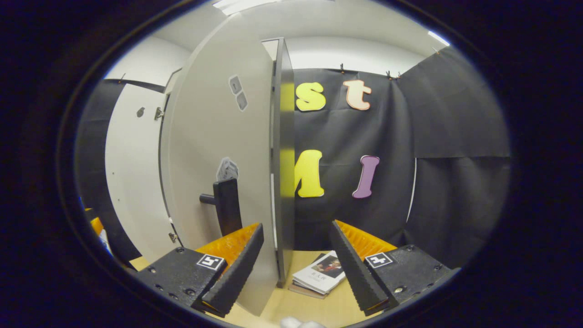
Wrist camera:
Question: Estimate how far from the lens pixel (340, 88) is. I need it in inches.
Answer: 32.0 in

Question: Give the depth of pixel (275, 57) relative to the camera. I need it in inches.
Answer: 12.1 in

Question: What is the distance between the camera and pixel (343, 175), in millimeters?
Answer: 838 mm

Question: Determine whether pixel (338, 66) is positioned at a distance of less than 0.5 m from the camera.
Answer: No

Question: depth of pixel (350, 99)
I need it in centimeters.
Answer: 80.5 cm

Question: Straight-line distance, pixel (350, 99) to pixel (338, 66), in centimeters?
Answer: 35.0 cm

